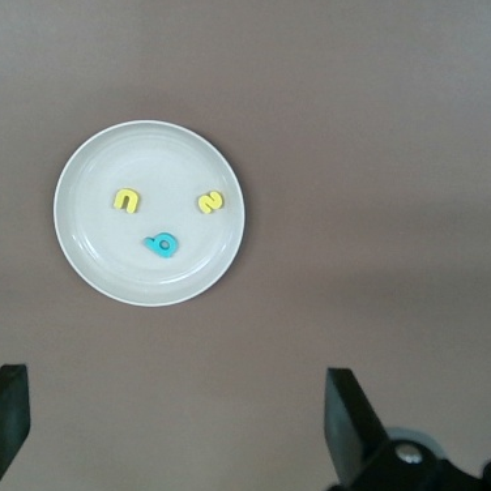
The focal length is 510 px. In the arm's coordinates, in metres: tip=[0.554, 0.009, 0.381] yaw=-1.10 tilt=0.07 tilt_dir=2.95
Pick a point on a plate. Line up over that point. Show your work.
Plate: at (149, 199)
Going straight down, the gripper lands at: (215, 192)
Offset right in the picture ≈ -0.071 m
Offset up in the picture ≈ -0.008 m
Picture right, in the arm's axes = (cos(yaw), sin(yaw)) = (cos(-1.10), sin(-1.10)) = (0.454, -0.891)
Picture up, in the arm's axes = (-sin(yaw), cos(yaw)) = (0.891, 0.454)
Move = offset right · picture right + offset up · picture up = -0.071 · (0.454, -0.891) + (-0.008) · (0.891, 0.454) = (-0.039, 0.060) m
New position = tip + move = (0.554, 0.009) + (-0.039, 0.060) = (0.515, 0.069) m
Distance to move = √((-0.039)² + 0.060²) = 0.072 m
Lined up to begin with (within 0.02 m)? 0.072 ≥ 0.02, so no
